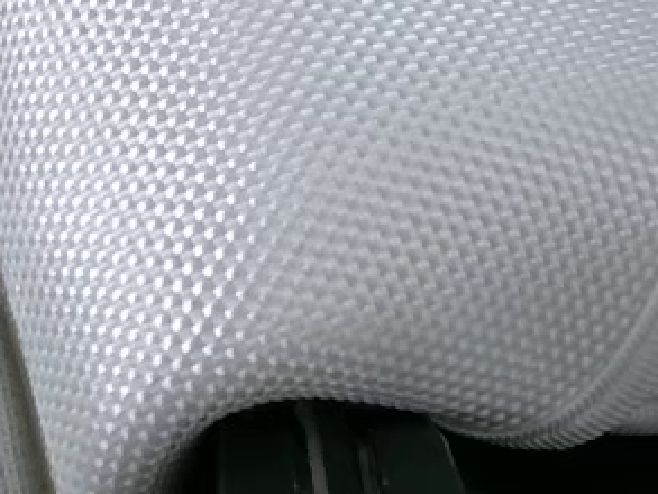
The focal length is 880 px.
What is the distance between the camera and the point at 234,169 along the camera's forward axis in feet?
0.240

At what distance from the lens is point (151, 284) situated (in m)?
0.070

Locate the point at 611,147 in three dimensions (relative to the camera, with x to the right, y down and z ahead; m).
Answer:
(0.025, -0.009, 0.083)

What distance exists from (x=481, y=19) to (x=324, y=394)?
0.039 meters

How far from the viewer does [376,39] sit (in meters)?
0.083

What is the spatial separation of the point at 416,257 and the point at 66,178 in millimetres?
32

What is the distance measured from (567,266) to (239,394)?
31 millimetres

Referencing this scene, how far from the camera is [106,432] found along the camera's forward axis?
0.069 meters

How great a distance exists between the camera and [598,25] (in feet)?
0.299

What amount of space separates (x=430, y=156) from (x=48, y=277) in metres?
0.035

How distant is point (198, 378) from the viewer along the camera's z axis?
68mm

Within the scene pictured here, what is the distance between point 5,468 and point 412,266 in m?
0.040

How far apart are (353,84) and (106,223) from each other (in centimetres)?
2.5

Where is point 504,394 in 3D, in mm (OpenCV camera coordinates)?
(15, 13, 79)

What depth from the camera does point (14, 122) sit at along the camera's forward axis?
3.34 inches

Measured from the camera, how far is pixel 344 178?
73 millimetres

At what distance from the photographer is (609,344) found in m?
0.084

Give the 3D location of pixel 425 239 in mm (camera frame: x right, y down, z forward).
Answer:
(8, 0, 74)
